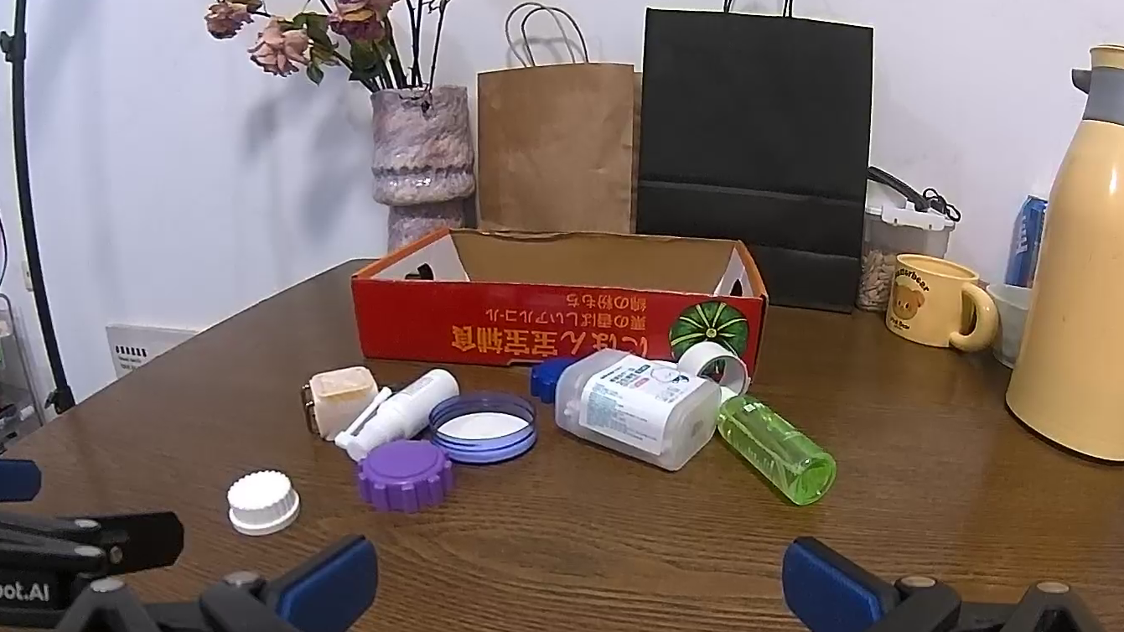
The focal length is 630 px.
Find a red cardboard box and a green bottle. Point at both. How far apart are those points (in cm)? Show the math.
Red cardboard box: pixel (457, 297), depth ≈ 47.9 cm
Green bottle: pixel (764, 437), depth ≈ 34.9 cm
Difference across the image ≈ 22.7 cm
Depth difference = 47.9 − 34.9 = 13.0 cm
Distance = √(difference across the image² + depth difference²) = √(22.7² + 13.0²) = 26.2 cm
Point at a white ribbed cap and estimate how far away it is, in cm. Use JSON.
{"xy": [261, 501], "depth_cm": 29.7}
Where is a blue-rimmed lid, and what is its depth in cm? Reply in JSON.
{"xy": [480, 430], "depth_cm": 39.9}
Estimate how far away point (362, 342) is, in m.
0.514
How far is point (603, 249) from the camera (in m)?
0.677
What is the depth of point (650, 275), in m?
0.681
